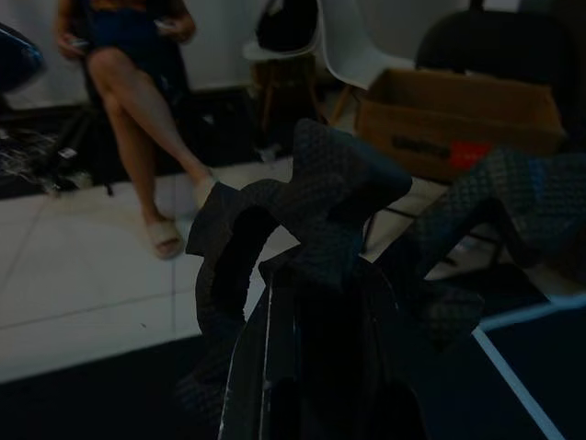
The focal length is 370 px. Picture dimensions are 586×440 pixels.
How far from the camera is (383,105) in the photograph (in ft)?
2.790

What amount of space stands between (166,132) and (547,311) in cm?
119.1

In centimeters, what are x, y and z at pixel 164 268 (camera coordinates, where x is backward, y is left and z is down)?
(-120.2, 41.2, 15.5)

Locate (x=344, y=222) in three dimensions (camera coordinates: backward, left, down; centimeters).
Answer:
(-8.9, -1.2, 0.1)

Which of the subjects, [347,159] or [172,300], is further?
[172,300]

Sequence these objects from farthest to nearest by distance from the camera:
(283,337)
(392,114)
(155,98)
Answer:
(155,98) > (392,114) > (283,337)

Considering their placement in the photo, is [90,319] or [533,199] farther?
[90,319]

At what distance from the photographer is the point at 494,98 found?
38.13 inches

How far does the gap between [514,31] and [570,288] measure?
72.1cm

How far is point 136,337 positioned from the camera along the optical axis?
100.3 centimetres

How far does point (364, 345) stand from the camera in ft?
0.252

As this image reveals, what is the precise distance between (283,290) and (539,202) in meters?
0.064

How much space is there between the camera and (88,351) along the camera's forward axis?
98.3cm

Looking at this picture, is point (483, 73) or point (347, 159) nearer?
point (347, 159)

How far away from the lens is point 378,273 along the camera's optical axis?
8.8 cm

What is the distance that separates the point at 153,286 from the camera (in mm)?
1144

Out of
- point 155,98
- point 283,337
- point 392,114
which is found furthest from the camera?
point 155,98

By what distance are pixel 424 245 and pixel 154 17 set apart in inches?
61.27

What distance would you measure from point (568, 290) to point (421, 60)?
0.772 metres

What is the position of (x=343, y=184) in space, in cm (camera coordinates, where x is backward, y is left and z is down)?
(-8.4, -1.1, -0.8)

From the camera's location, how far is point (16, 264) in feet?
4.145

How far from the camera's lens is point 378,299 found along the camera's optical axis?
79 mm
